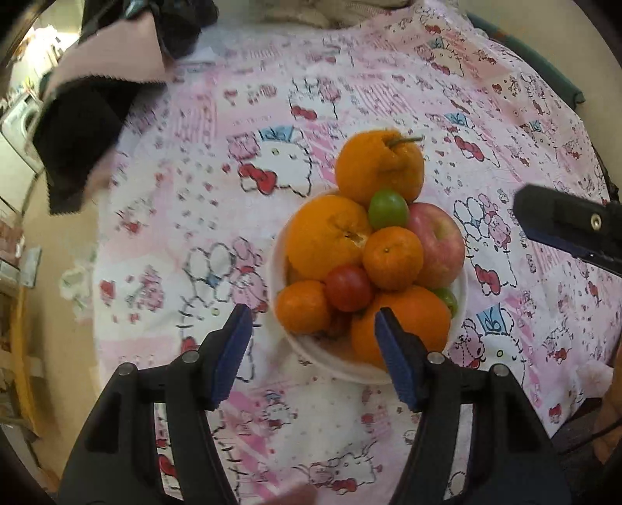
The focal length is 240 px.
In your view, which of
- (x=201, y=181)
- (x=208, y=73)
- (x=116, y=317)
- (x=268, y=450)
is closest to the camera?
(x=268, y=450)

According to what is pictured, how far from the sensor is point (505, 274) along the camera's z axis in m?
0.233

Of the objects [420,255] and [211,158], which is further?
[211,158]

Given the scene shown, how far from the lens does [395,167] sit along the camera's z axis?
6.58 inches

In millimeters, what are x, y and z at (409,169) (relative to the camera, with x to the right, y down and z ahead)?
(78, -64, 174)

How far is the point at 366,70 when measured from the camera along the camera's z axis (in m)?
0.392

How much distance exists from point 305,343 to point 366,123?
0.321 m

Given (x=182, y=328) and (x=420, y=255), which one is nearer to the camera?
(x=420, y=255)

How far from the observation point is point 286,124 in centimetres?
32.1

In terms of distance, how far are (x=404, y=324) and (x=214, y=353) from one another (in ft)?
0.405

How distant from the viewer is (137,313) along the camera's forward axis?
196 millimetres

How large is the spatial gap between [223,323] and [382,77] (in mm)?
506

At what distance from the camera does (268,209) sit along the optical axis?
0.255m

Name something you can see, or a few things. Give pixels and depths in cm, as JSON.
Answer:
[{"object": "white bowl", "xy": [342, 368], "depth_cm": 17.5}, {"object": "small green fruit", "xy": [387, 208], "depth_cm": 16.8}, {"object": "small red fruit", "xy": [348, 287], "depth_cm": 15.8}, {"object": "mandarin", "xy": [393, 258], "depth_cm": 14.9}, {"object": "red apple", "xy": [439, 244], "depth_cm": 17.7}, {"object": "stem", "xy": [404, 140], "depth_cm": 16.2}]

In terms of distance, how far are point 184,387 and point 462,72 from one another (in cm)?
77.3

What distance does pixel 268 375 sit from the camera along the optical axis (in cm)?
18.5

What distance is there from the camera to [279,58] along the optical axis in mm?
432

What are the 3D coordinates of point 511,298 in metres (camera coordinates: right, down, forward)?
(0.249, 0.062, 0.219)
